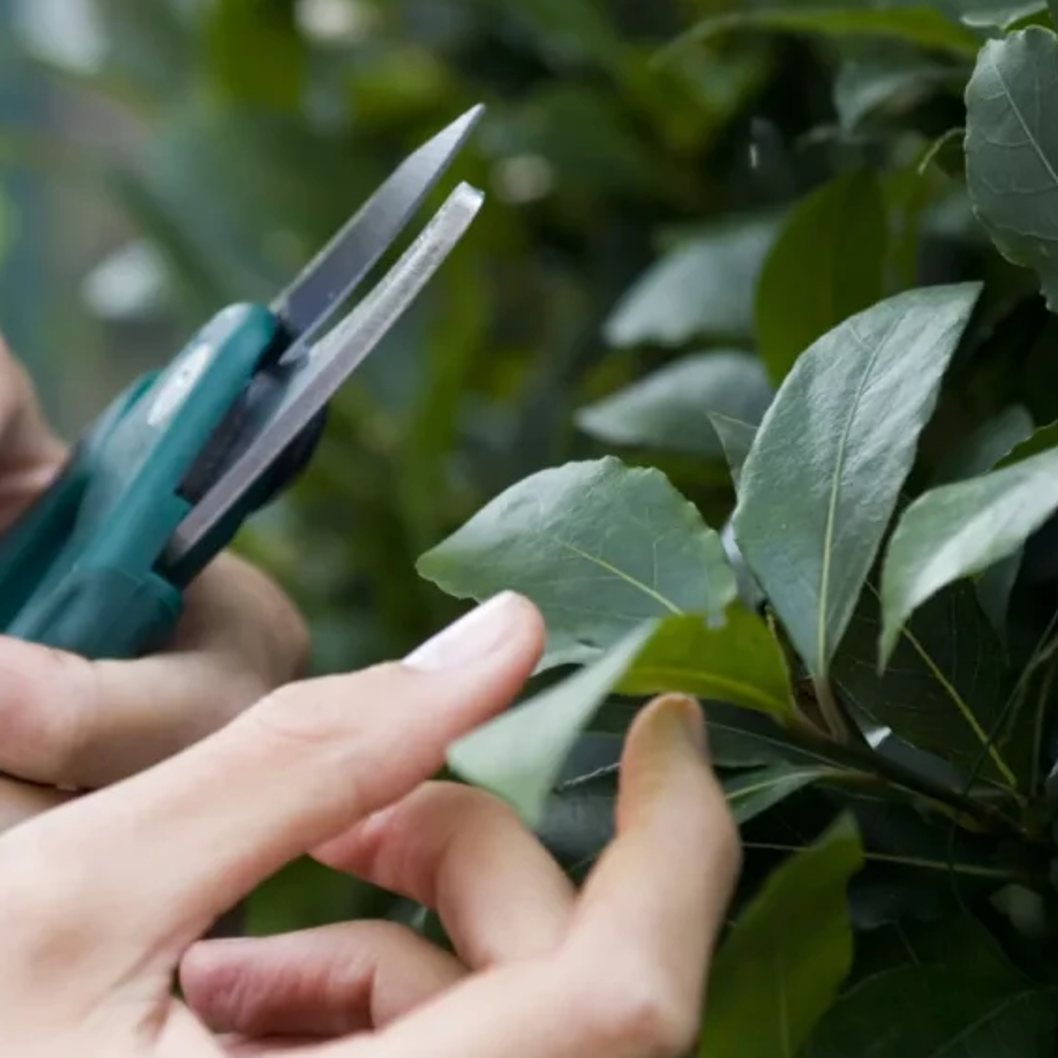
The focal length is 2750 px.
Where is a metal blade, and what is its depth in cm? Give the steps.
Location: (329, 367)
Endpoints: (171, 555), (476, 188)
Span in pixels = sqrt((476 - 171)^2 + (555 - 188)^2) = 477 px
Physical span ≈ 6.4 cm
Distance from the camera = focal length * physical span / span in pixels = 2750 * 6.4 / 477 = 36.9 cm
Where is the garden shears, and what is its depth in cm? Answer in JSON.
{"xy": [177, 476], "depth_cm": 38.5}
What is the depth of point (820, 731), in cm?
31.4
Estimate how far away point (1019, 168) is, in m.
0.308
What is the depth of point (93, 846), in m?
0.301
